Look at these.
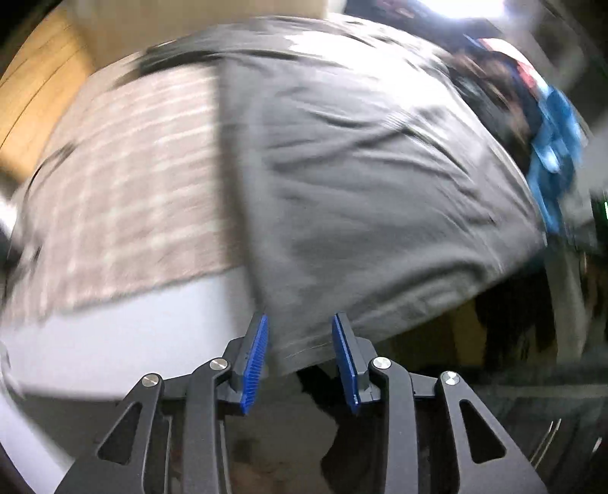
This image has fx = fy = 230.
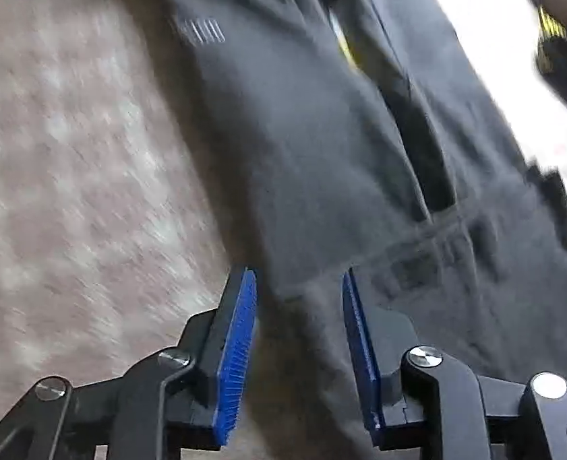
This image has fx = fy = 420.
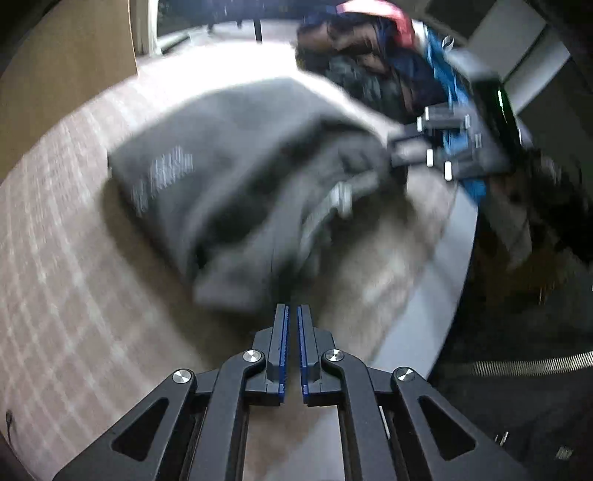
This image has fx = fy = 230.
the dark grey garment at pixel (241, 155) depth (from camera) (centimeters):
18.3
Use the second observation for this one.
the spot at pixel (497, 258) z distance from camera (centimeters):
24.1
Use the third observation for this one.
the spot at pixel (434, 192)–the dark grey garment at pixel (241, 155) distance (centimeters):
27.9
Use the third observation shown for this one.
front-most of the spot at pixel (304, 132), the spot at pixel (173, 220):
spot at pixel (173, 220)
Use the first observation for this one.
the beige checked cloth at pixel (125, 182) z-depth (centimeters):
17.3
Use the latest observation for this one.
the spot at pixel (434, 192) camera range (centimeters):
29.1
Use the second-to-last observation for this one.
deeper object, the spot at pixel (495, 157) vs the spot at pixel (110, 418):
spot at pixel (495, 157)
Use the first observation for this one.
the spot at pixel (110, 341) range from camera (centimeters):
13.5
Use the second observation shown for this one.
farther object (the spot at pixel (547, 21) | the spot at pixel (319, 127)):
spot at pixel (547, 21)
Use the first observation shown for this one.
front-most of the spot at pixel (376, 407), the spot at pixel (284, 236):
spot at pixel (376, 407)
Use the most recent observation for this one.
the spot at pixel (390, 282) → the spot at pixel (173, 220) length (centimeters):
21.1
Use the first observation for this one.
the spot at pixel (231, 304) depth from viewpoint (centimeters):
16.2
